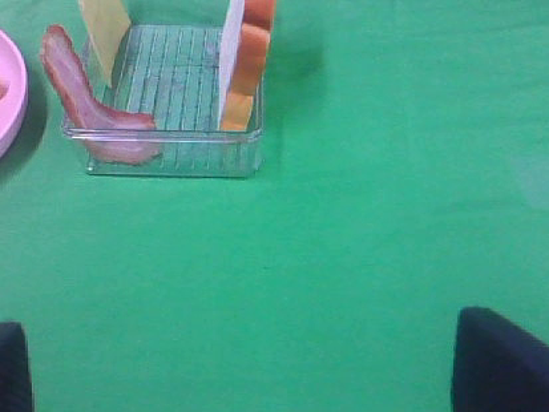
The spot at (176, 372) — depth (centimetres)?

It's 37.1 cm away.

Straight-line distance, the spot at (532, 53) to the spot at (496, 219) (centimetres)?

18.3 cm

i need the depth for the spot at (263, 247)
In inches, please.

16.7 in from the camera.

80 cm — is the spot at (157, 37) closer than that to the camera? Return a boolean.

True

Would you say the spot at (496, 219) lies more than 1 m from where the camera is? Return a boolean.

False

